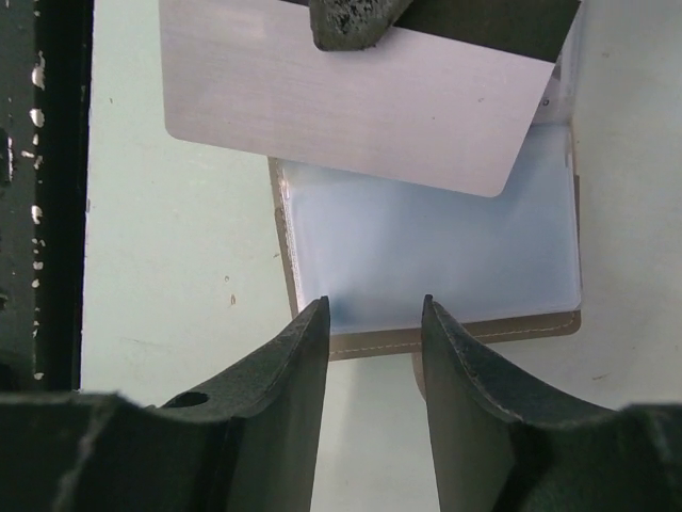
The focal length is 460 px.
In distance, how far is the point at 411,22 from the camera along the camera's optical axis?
0.311 ft

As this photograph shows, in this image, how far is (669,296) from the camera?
17.1 cm

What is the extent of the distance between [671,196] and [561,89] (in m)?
0.063

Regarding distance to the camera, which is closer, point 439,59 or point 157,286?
point 439,59

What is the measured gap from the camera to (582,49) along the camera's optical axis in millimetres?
145

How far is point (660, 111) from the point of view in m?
0.150

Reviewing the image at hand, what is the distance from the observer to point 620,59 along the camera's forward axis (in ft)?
0.477

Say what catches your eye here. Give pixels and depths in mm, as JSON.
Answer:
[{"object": "credit card", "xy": [350, 107], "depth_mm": 106}, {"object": "card holder", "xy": [435, 245], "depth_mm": 152}]

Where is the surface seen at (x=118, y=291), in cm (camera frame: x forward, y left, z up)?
(18.0, 8.3, -1.4)

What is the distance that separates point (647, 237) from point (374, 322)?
0.109m

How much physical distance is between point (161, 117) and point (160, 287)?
0.203 feet

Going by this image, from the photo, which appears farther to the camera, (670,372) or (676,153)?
(670,372)

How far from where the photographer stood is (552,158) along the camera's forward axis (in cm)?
14.3

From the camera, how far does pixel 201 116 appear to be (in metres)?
0.108

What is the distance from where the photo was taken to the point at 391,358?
185mm

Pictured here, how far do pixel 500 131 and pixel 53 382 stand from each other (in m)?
0.193

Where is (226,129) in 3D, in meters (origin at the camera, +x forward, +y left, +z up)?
(0.109, 0.026, 0.029)

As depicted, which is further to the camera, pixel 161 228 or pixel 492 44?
pixel 161 228
